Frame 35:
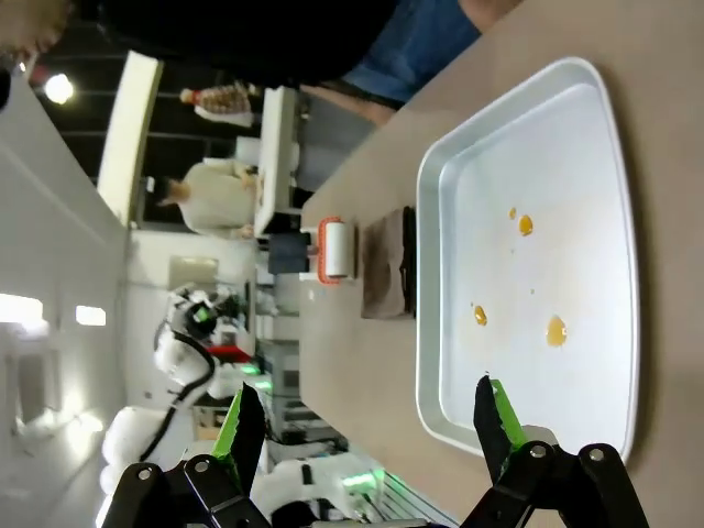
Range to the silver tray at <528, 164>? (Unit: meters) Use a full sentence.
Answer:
The depth of the silver tray at <528, 164> is 0.359 meters.
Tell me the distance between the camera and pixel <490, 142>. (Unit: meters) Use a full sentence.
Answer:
In camera coordinates, pixel <490, 142> has a depth of 0.414 meters.
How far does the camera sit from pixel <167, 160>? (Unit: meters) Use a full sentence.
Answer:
Measured from the camera, pixel <167, 160> is 5.084 meters away.
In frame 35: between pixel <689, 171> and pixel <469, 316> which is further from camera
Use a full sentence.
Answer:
Of pixel <689, 171> and pixel <469, 316>, the one farther from the camera is pixel <469, 316>.
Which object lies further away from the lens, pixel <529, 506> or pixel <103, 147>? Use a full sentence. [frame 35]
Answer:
Comparing pixel <529, 506> with pixel <103, 147>, the object at greater depth is pixel <103, 147>.
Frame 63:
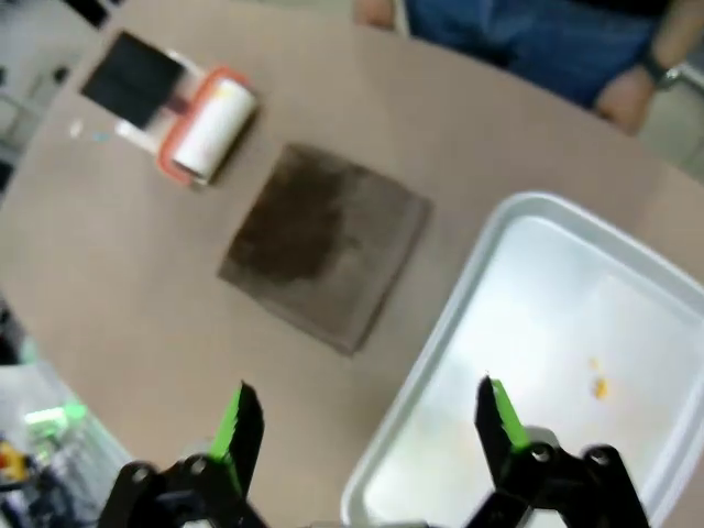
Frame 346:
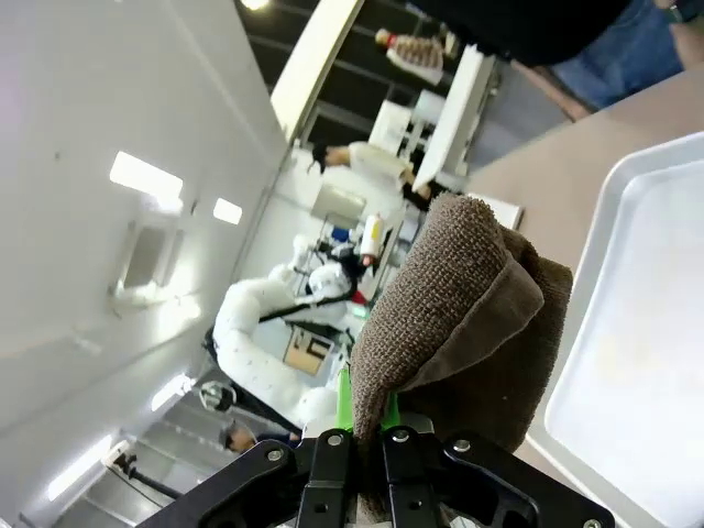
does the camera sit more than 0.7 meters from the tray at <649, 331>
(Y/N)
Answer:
N
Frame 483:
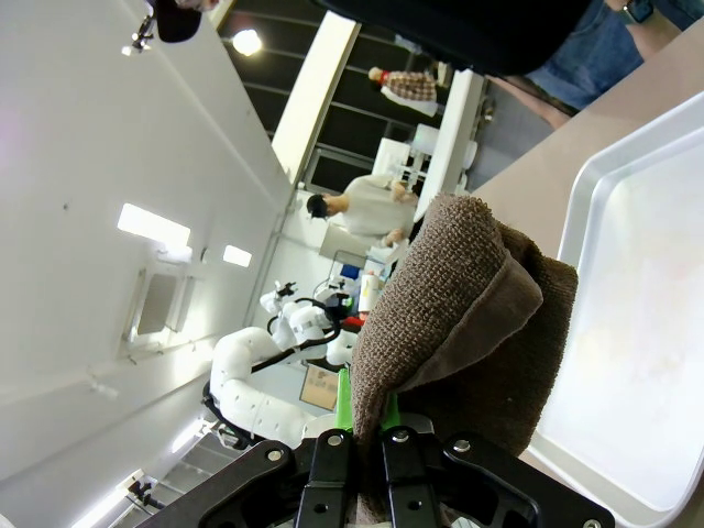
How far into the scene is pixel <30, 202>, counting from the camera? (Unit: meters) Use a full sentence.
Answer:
From the lens, pixel <30, 202> is about 1.455 meters away.
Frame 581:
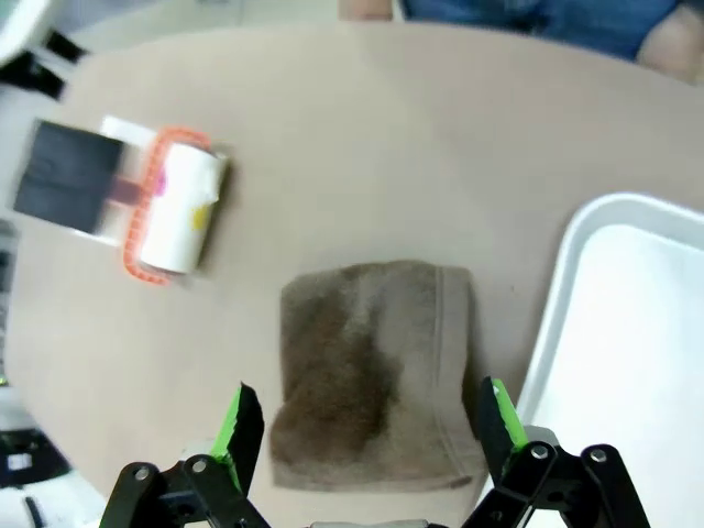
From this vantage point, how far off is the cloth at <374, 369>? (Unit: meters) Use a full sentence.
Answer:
The camera sees the cloth at <374, 369> at a depth of 0.265 meters.
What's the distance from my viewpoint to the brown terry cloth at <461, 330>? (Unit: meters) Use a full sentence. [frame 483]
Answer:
The scene depth at the brown terry cloth at <461, 330> is 0.113 meters.
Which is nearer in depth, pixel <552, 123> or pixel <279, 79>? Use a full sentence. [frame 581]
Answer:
Comparing pixel <552, 123> with pixel <279, 79>, the nearer to the camera is pixel <552, 123>.
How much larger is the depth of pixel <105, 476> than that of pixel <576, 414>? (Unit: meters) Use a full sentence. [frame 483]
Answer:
The range offset of pixel <105, 476> beyond pixel <576, 414> is 2.196 meters.
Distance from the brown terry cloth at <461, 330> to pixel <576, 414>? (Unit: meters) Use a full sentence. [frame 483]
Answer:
The distance from pixel <576, 414> to the brown terry cloth at <461, 330> is 0.340 meters.
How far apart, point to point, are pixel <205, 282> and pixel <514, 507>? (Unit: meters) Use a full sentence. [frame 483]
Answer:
Pixel <205, 282> and pixel <514, 507> sit about 4.169 meters from each other.
